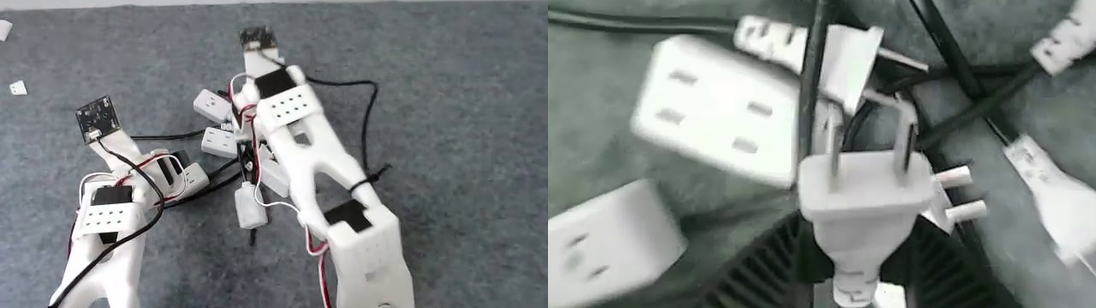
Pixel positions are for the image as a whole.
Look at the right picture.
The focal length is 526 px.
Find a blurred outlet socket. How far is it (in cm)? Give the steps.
Pixel: (582, 252)
Edges: (573, 208), (611, 298)
Size in pixels = √((611 − 573)² + (298 − 208)²) = 98 px
Real size ≈ 3.7 cm
Distance = focal length × real size / size in pixels = 526 × 3.7 / 98 = 19.9 cm
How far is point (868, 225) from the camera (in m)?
0.104
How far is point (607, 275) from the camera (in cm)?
19.0
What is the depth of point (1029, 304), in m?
0.193
